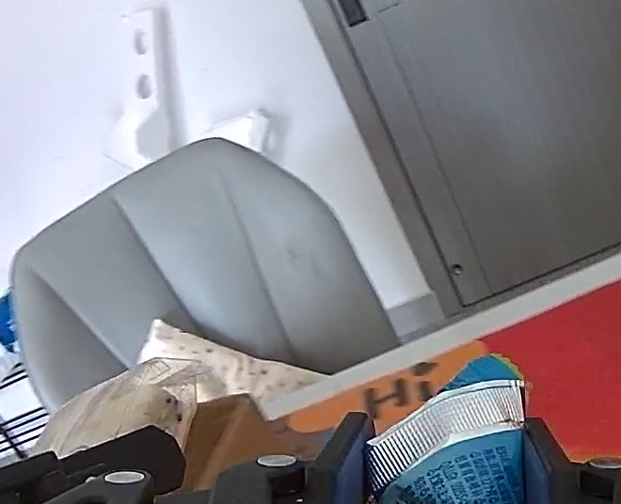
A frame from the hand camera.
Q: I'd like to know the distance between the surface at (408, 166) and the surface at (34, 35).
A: That's roughly 43 inches.
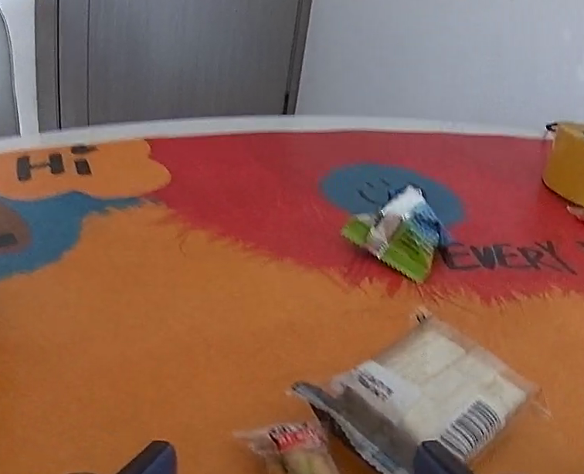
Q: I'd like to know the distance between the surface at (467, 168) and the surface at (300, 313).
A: That's roughly 9 inches.
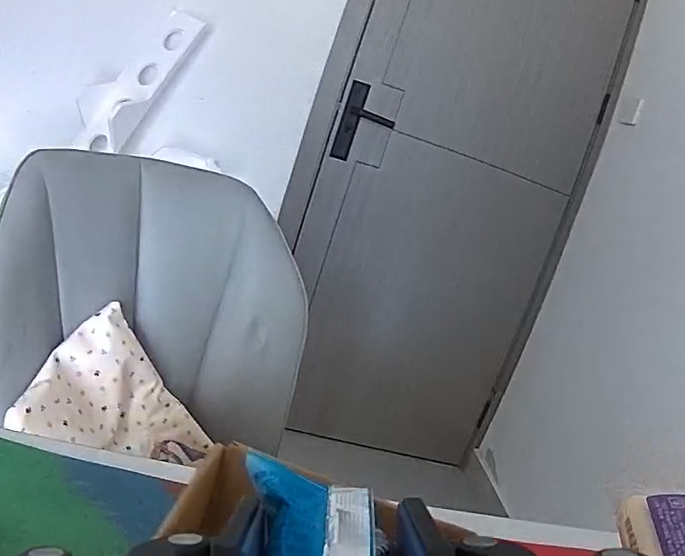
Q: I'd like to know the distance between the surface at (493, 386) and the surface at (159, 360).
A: That's roughly 55 inches.
